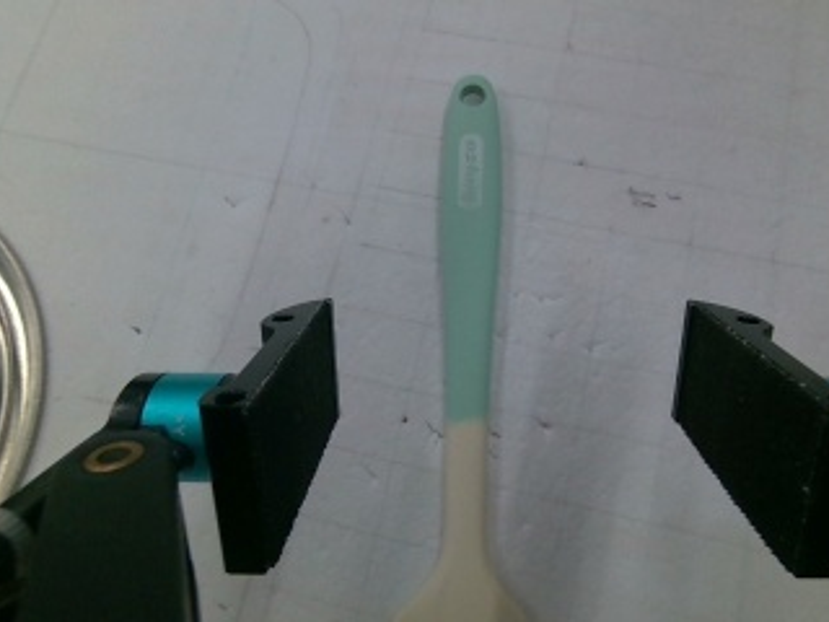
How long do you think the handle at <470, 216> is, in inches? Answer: I'd guess 4.2 in.
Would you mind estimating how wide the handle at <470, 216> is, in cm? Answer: 1.7 cm or so.
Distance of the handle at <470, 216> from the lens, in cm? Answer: The handle at <470, 216> sits about 16.8 cm away.
